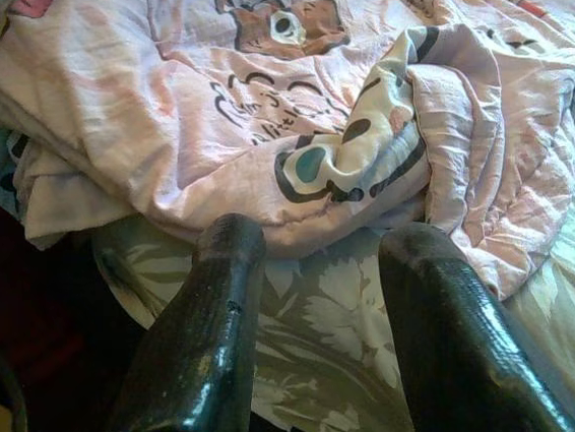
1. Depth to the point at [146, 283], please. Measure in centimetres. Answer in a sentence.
Its depth is about 38.7 cm.
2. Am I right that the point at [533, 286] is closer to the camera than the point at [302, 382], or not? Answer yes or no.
yes
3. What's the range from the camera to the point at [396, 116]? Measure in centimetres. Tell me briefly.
28.6 cm.
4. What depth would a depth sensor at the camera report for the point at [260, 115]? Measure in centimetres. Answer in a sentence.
The camera is 38.2 cm from the point at [260, 115].
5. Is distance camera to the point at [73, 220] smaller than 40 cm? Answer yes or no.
yes
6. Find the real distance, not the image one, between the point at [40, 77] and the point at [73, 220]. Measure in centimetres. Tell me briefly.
Looks like 10.6 cm.
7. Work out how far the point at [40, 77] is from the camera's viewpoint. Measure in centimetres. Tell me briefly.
Close to 28.5 cm.
